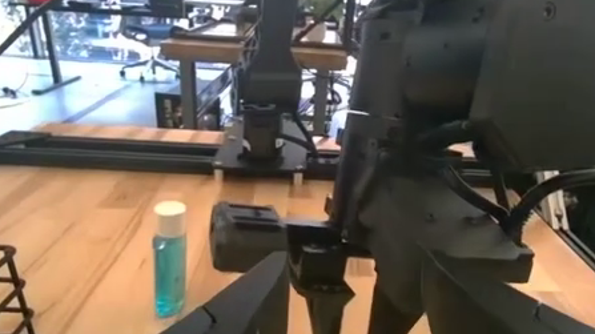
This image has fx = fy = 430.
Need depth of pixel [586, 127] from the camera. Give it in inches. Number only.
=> 5.5
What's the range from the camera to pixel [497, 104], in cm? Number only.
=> 13.2
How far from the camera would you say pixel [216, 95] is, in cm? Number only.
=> 237.8
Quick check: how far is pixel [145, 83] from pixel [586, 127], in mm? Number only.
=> 4407
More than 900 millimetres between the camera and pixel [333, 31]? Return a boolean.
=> True
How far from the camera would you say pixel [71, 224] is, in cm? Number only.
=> 46.7
